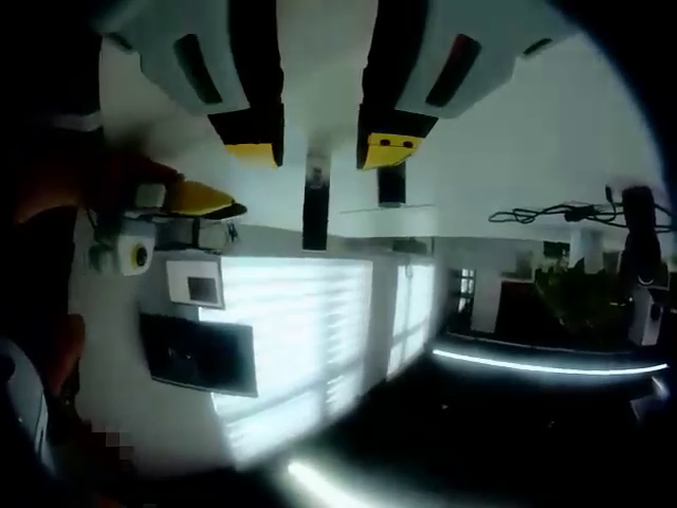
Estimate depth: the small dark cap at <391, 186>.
18.2 cm.
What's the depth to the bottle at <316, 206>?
26.8 cm.
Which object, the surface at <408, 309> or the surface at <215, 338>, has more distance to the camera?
The surface at <408, 309>.
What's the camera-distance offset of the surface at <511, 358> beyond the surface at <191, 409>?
136.8 cm.
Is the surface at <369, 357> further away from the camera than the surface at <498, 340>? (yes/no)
No.
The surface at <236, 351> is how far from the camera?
90.1 cm.
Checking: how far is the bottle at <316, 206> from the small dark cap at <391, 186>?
11.0 cm.
